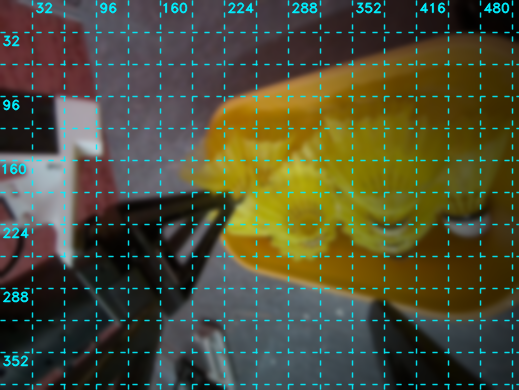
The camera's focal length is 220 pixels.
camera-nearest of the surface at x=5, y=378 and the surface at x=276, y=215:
surface at x=5, y=378
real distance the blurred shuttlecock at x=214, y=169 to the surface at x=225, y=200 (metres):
0.034
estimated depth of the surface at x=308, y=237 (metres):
0.174
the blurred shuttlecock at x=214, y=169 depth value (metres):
0.204
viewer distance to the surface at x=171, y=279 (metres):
0.144
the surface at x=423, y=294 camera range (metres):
0.164
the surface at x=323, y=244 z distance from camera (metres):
0.174
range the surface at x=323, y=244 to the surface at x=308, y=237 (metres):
0.013
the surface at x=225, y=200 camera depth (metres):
0.187
